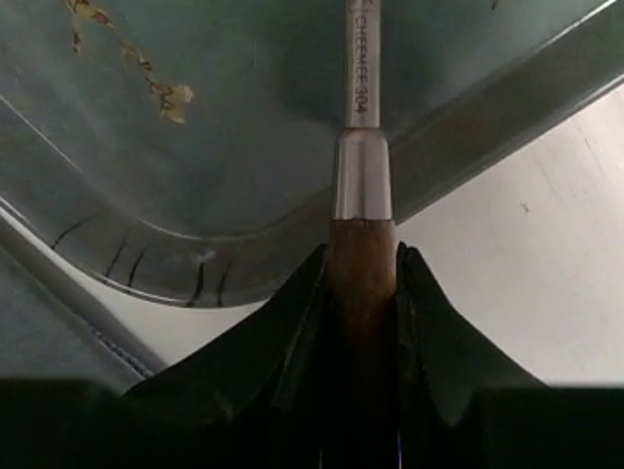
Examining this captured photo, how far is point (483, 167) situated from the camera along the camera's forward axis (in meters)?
0.16

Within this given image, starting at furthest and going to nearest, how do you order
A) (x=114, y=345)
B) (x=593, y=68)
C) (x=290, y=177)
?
(x=114, y=345)
(x=290, y=177)
(x=593, y=68)

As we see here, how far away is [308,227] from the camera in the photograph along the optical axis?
186mm

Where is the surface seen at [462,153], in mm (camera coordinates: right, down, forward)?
(36, -20, 164)

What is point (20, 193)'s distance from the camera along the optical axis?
18.6 cm

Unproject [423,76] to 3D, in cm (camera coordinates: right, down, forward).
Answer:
(2.7, -3.8, 16.4)

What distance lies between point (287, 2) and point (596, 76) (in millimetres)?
73

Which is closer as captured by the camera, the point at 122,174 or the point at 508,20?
the point at 508,20

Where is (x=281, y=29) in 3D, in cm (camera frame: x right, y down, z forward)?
(-0.7, -4.8, 16.0)

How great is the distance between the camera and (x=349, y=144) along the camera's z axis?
113 millimetres

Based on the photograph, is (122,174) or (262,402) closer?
(262,402)

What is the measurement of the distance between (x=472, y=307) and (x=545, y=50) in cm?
8.2

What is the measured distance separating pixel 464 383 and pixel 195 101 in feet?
0.38

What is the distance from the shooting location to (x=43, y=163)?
18.3cm

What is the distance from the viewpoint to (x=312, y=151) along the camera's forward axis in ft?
0.58

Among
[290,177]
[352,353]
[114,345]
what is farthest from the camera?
[114,345]

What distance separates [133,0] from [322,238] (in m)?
0.07

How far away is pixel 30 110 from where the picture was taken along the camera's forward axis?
17.6cm

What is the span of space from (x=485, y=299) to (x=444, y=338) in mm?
116

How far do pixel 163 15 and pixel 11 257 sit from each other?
0.08 metres

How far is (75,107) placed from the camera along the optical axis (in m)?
0.17

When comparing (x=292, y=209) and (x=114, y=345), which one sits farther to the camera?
(x=114, y=345)

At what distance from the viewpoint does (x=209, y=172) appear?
182mm
